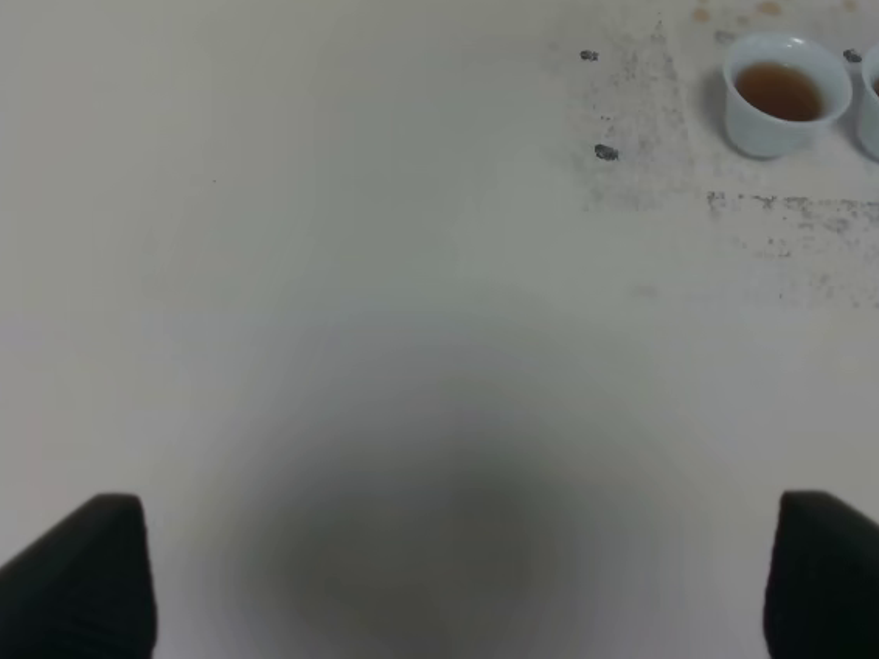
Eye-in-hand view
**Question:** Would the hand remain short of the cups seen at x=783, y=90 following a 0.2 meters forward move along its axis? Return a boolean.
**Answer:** true

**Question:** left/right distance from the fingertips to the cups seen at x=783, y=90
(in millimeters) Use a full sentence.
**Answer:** For the fingers to line up with the cups seen at x=783, y=90, the hand should shift 168 millimeters to the right.

